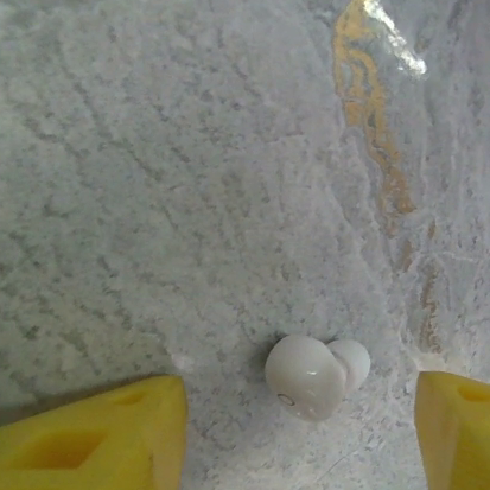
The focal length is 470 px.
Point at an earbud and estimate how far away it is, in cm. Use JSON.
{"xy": [311, 375], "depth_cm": 9.6}
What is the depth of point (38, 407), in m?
0.081
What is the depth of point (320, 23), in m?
0.081
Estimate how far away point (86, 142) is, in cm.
6.9
